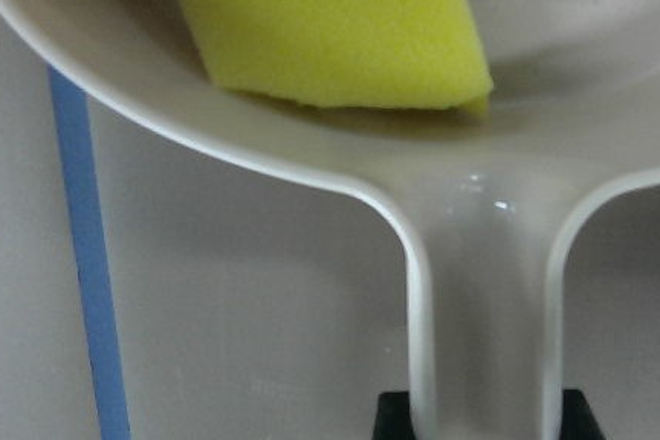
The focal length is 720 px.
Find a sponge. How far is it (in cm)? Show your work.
Location: (344, 0)
Endpoints: (176, 1), (466, 1)
Size in the image = 466 - 176 = 290 px
Actual size: about 7.5 cm
Depth = focal length * actual size / size in the image = 720 * 7.5 / 290 = 18.6 cm
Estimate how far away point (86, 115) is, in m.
0.209
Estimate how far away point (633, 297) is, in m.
0.231
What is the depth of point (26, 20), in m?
0.136
